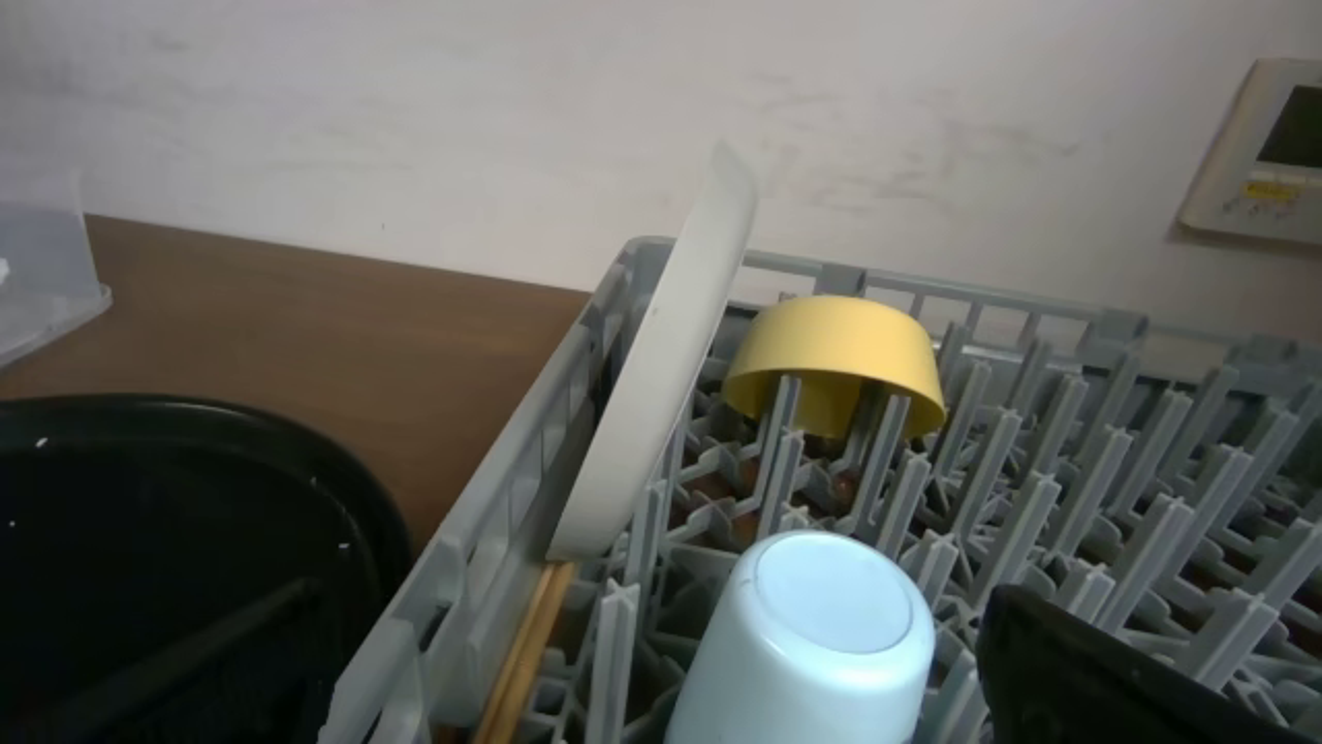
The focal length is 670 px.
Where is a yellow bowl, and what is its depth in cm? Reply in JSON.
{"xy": [837, 339], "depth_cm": 32.0}
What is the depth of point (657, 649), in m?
0.280
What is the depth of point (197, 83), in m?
0.595
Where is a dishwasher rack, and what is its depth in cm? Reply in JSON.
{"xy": [1095, 494], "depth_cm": 36.0}
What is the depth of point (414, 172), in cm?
61.1
